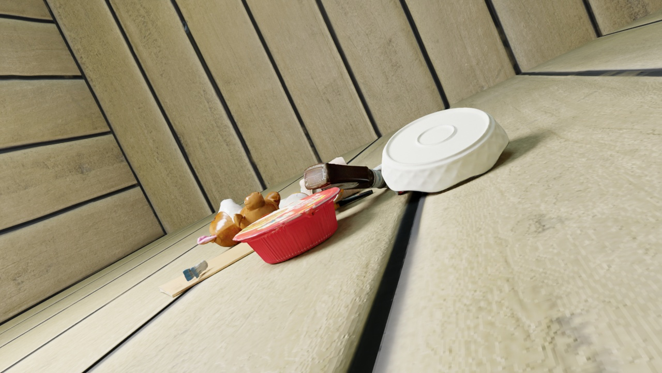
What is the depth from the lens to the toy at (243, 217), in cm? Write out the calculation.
Opposite edges: (197, 243), (279, 194)
Physical span parallel to the image plane ≈ 22.9 cm
Span in the image = √((279 - 197)² + (243 - 194)²) = 96 px
Focal length ≈ 470 px
Depth = focal length · physical span / span in the image = 470 · 22.9 / 96 = 112.1 cm
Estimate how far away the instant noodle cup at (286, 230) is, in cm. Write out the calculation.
Opposite edges: (233, 239), (340, 191)
Physical span parallel to the image plane ≈ 19.3 cm
Span in the image = √((340 - 233)² + (239 - 191)²) = 117 px
Depth = focal length · physical span / span in the image = 470 · 19.3 / 117 = 77.5 cm
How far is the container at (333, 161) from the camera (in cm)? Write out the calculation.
Opposite edges: (299, 185), (346, 162)
Physical span parallel to the image plane ≈ 12.3 cm
Span in the image = √((346 - 299)² + (185 - 162)²) = 52 px
Depth = focal length · physical span / span in the image = 470 · 12.3 / 52 = 111.2 cm
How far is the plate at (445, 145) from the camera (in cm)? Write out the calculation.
Opposite edges: (382, 177), (501, 126)
Physical span parallel to the image plane ≈ 20.8 cm
Span in the image = √((501 - 382)² + (177 - 126)²) = 129 px
Depth = focal length · physical span / span in the image = 470 · 20.8 / 129 = 75.8 cm
